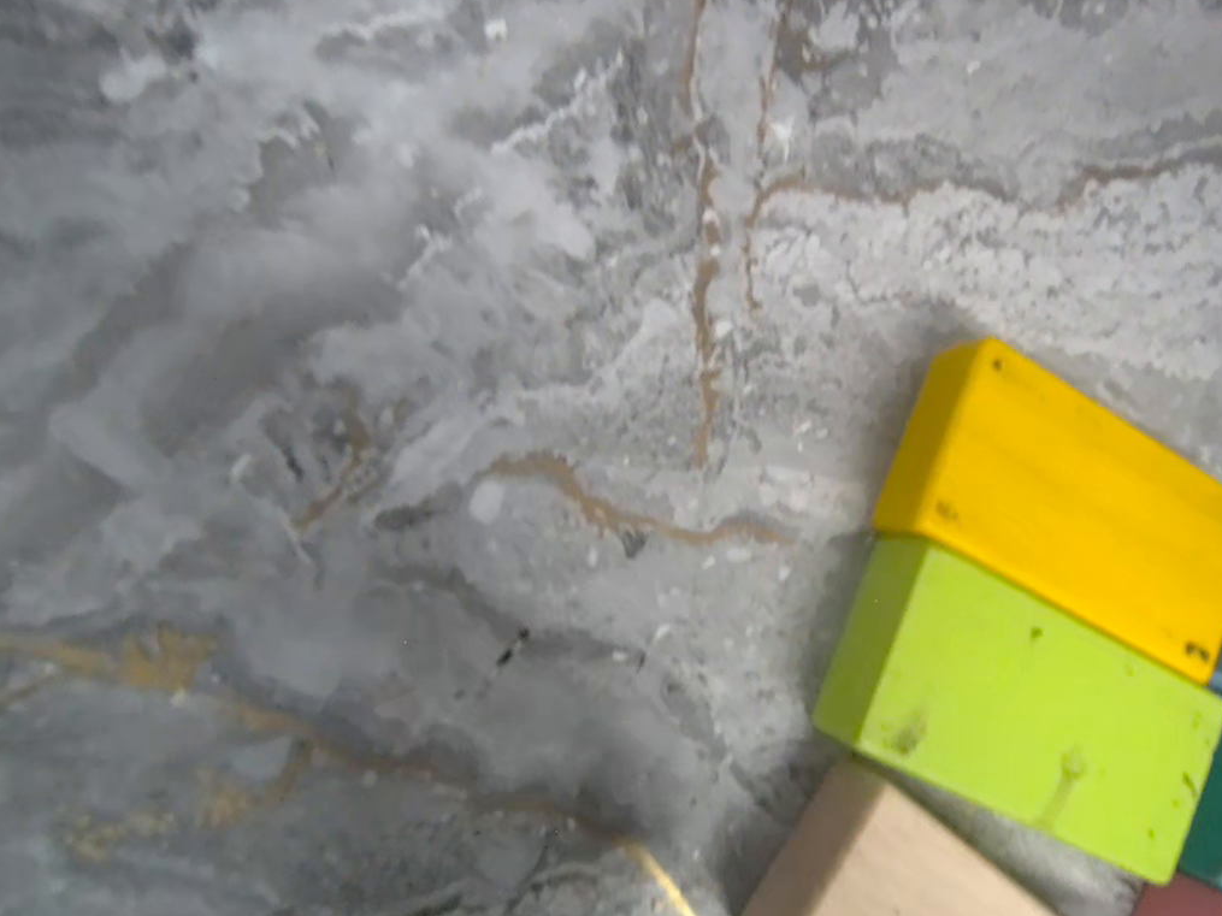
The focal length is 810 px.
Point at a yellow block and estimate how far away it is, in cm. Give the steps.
Position in the image: (1029, 482)
Edge pixels: (1035, 595), (1119, 419)
Apparent size = √((1119 − 1035)² + (595 − 419)²) = 195 px
True size ≈ 2.8 cm
Distance from the camera = focal length × true size ÷ apparent size = 810 × 2.8 ÷ 195 = 11.6 cm
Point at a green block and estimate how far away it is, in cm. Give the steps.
Position in the image: (981, 692)
Edge pixels: (982, 805), (1065, 614)
Apparent size = √((1065 − 982)² + (805 − 614)²) = 208 px
True size ≈ 2.9 cm
Distance from the camera = focal length × true size ÷ apparent size = 810 × 2.9 ÷ 208 = 11.3 cm
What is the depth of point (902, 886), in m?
0.114
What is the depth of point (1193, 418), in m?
0.144
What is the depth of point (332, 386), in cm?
10.6
